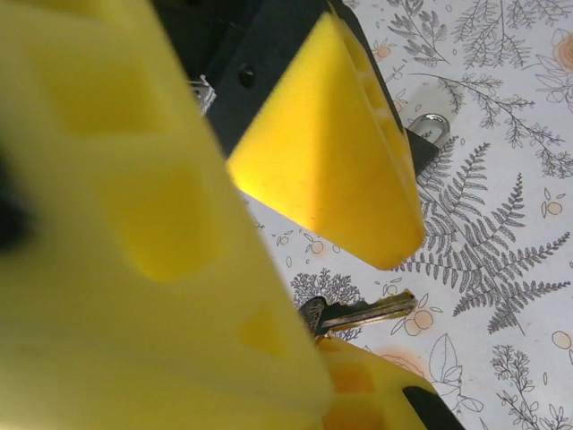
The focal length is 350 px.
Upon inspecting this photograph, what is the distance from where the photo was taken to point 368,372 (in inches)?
2.72

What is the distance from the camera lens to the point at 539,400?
0.565 feet

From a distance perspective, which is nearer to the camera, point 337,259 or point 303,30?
point 303,30

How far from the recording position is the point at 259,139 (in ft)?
0.326

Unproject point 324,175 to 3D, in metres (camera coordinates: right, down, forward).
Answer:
(0.010, -0.011, 0.096)

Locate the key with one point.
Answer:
[363,313]

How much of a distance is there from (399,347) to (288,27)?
0.182 m

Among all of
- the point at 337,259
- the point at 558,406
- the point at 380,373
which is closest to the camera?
the point at 380,373

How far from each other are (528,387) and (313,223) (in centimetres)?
16.1

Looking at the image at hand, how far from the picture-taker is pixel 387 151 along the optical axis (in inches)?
3.47

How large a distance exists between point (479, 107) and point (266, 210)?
169mm

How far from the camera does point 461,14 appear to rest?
10.82 inches

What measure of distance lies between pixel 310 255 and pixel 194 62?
0.168m

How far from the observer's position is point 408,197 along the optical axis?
90mm

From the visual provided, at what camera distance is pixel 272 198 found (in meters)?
0.104

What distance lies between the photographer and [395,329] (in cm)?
20.8

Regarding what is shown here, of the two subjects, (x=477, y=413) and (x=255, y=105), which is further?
(x=477, y=413)

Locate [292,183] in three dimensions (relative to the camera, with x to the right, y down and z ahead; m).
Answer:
(0.001, -0.009, 0.100)
